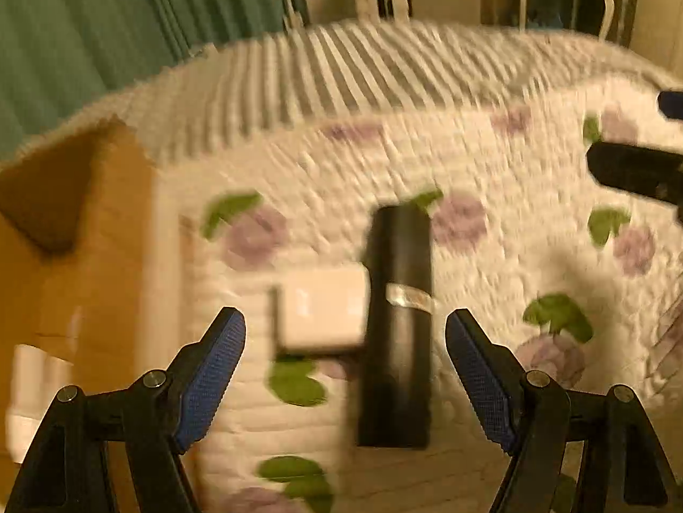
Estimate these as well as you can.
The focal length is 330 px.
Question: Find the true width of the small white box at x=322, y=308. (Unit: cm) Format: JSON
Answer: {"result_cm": 5.1}

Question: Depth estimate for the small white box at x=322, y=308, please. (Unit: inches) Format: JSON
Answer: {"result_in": 7.0}

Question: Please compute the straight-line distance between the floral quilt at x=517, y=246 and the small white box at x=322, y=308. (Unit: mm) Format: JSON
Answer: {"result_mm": 136}

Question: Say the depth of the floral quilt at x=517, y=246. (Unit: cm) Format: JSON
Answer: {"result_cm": 20.2}

